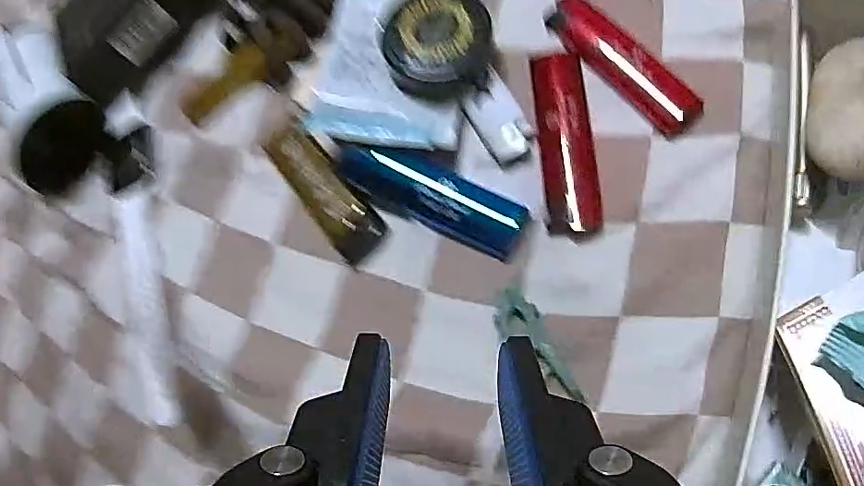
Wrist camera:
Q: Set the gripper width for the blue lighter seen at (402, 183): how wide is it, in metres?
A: 0.024 m
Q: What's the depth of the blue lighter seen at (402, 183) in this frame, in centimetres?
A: 23.5 cm
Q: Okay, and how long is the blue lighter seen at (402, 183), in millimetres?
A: 85 mm
